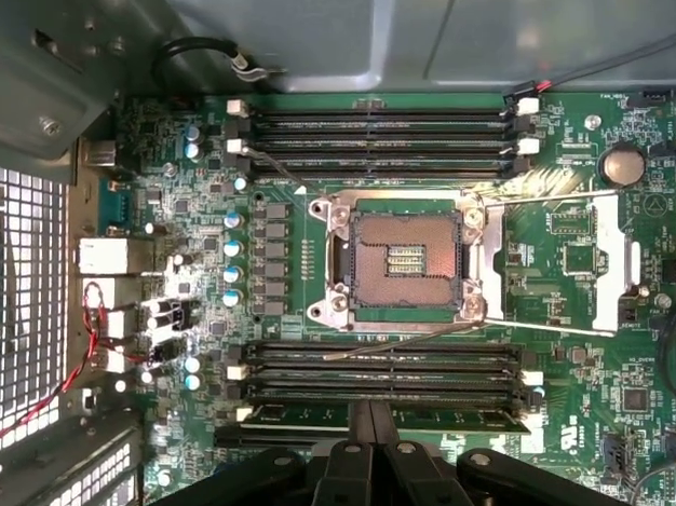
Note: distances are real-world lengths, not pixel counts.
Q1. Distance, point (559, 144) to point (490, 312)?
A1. About 9.8 cm, straight-line.

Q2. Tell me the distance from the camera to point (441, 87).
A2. That's 22.6 cm.

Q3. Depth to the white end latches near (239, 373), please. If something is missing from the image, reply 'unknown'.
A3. Roughly 21.2 cm.

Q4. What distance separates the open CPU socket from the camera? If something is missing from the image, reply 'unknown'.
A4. The open CPU socket sits about 22.8 cm away.

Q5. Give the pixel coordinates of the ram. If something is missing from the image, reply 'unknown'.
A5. (458, 419)

